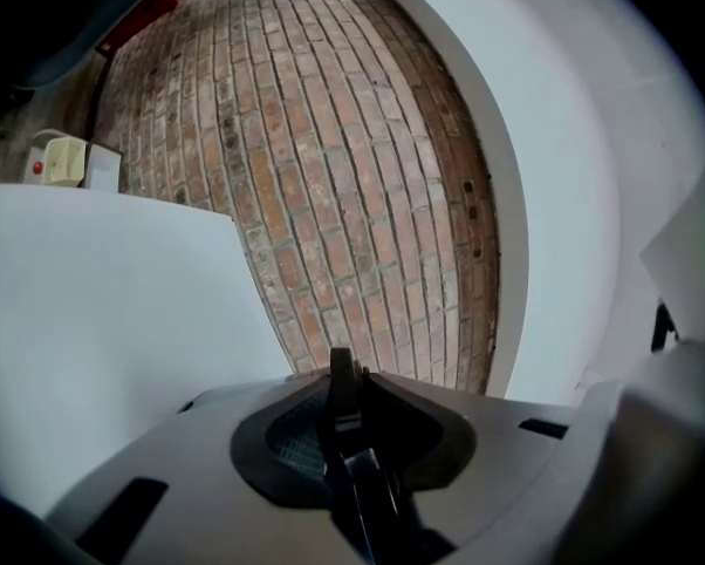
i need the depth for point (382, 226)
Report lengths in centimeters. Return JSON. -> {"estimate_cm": 41.2}
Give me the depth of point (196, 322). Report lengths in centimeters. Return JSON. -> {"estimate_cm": 18.8}
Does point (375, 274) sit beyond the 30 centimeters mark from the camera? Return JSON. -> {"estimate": true}
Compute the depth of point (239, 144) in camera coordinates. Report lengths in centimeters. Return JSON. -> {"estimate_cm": 31.9}
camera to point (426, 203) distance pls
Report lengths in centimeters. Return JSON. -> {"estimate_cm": 41.4}
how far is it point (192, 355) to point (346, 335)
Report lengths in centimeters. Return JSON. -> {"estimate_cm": 35.0}
